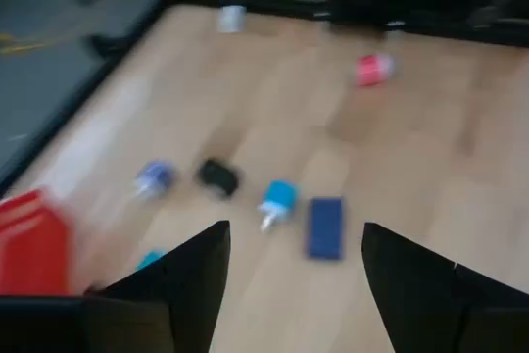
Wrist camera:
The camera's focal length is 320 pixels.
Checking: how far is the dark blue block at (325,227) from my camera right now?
~317 mm.
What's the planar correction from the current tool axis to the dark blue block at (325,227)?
Right 49 mm, down 98 mm.
